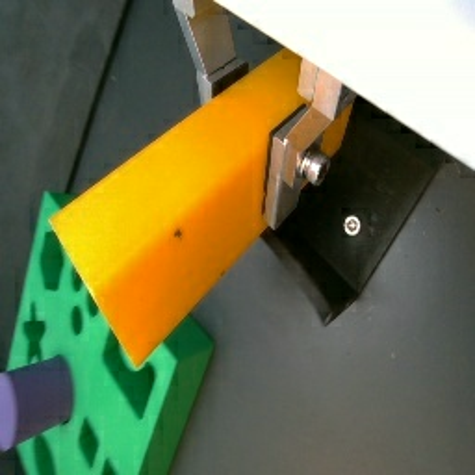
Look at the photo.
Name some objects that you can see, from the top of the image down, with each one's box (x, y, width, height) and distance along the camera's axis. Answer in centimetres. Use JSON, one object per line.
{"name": "black metal bracket", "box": [263, 98, 184, 227], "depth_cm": 19.4}
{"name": "green shape sorting board", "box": [7, 193, 206, 282], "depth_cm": 24.2}
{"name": "purple cylinder", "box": [0, 356, 72, 95], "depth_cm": 25.7}

